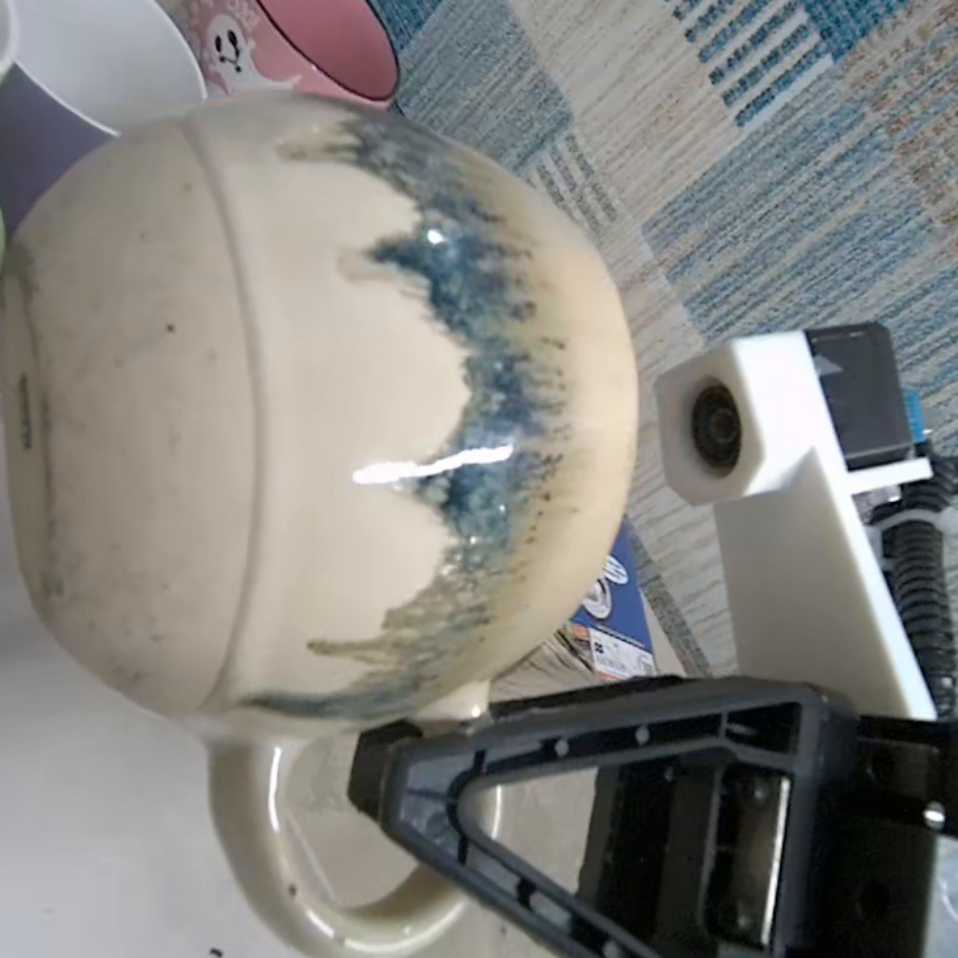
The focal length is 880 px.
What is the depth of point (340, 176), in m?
0.114
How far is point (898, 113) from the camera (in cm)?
48.9
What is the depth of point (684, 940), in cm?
16.1
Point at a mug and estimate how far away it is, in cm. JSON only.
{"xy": [320, 370], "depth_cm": 10.8}
